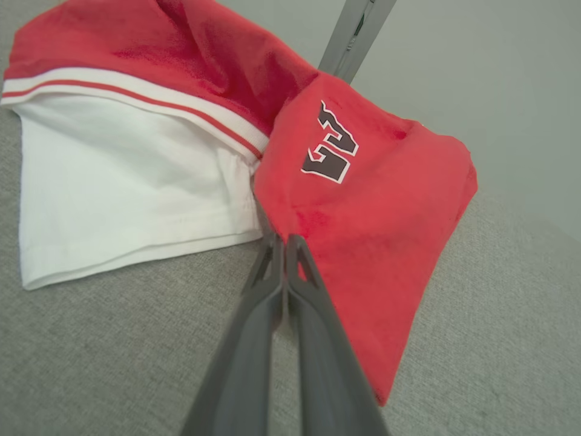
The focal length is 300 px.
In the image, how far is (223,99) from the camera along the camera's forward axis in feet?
0.56

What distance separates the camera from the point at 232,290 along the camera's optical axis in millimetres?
154

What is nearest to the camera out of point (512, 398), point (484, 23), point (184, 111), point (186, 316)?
point (186, 316)

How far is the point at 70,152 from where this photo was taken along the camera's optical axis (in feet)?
0.53

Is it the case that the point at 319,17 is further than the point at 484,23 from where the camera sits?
Yes

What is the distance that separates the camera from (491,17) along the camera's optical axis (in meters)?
0.46

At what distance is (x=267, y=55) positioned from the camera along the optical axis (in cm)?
14.9

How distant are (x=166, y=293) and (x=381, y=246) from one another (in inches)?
4.91

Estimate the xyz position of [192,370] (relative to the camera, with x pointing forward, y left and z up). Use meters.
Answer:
(0.130, 0.044, -0.068)

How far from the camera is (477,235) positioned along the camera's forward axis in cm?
26.3

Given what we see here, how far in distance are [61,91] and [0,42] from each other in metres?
0.11

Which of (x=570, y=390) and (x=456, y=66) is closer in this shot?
(x=570, y=390)

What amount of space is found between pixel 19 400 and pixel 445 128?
676 mm

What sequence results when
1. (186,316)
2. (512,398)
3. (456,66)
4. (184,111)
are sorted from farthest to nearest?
(456,66) > (512,398) > (184,111) > (186,316)

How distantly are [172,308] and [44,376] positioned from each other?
0.06 metres

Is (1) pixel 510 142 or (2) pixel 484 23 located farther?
(1) pixel 510 142

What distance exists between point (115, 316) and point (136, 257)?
0.094 feet

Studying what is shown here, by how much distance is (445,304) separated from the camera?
0.20 m

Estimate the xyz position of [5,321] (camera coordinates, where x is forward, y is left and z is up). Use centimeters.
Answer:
(11.5, 12.0, -4.4)

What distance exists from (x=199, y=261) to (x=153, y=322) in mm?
37

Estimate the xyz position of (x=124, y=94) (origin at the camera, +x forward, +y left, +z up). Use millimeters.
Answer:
(157, 91, 68)

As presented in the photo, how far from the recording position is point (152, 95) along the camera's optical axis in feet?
0.53

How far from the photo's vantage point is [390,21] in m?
0.52
